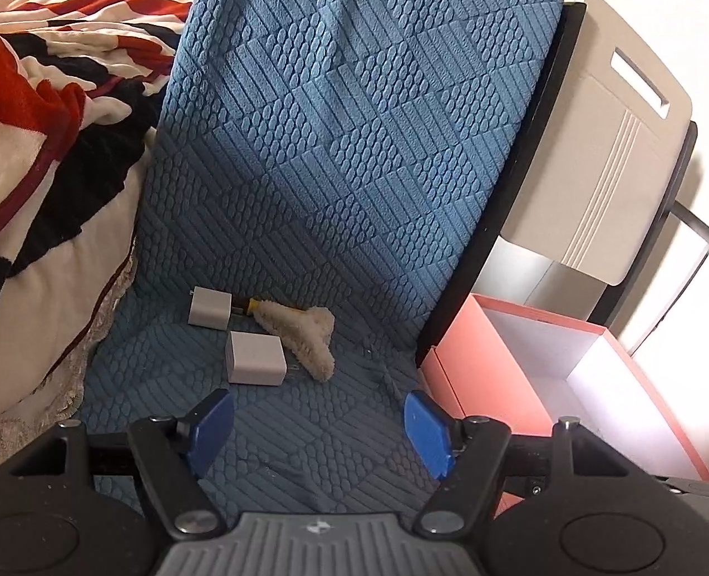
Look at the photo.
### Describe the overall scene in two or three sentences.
A black gripper with blue-padded fingers faces a blue quilted cover that holds two small pale blocks, a fluffy cream item and something with a yellow part. An open pink box sits on the right in front of a beige panel with a slot in it. A patterned cloth in red, black and cream hangs on the left.

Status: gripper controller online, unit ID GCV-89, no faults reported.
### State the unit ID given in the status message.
The unit ID is GCV-89.

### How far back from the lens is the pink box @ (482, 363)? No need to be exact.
The z-distance from the camera to the pink box @ (482, 363) is 0.41 m.

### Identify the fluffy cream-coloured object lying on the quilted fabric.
It looks like a fluffy cream hair clip.

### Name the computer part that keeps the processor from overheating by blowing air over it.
The cooling fan

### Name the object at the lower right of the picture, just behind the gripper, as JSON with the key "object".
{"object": "open pink box"}

